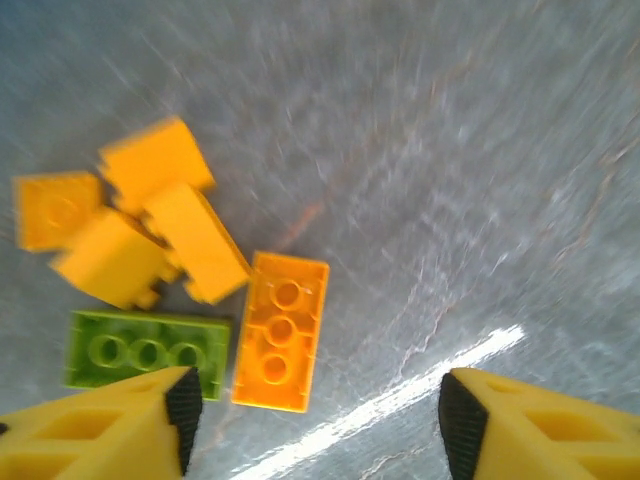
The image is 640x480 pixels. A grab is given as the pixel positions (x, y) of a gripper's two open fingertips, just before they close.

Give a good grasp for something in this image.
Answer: [[68, 302], [245, 226]]

